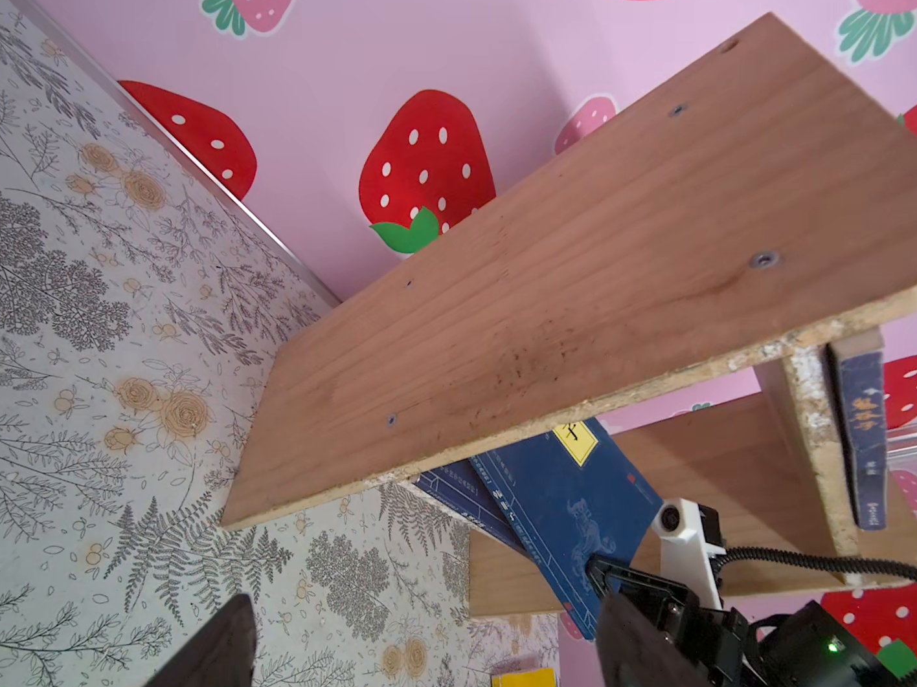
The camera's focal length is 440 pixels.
To line up with the gripper, the navy book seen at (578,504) must be moved to the left in this image.
The gripper lines up with the yellow label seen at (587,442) by moving to the right.
